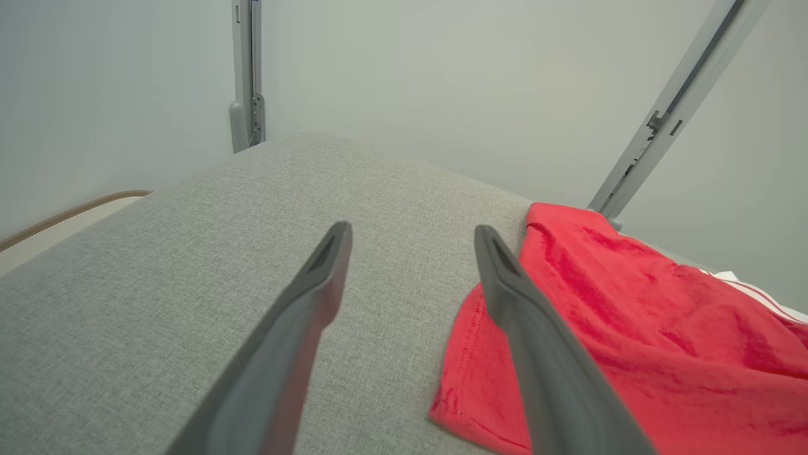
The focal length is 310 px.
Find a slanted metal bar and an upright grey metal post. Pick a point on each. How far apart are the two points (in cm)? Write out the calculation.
Slanted metal bar: at (682, 100), depth ≈ 61.8 cm
Upright grey metal post: at (247, 76), depth ≈ 79.9 cm
Difference in the image plane ≈ 100.4 cm
Depth difference = 79.9 - 61.8 = 18.1 cm
Straight-line distance = √(difference in the image plane² + depth difference²) = √(100.4² + 18.1²) = 102.0 cm
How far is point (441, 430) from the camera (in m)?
0.17
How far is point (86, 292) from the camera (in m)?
0.20
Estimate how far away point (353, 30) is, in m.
0.74
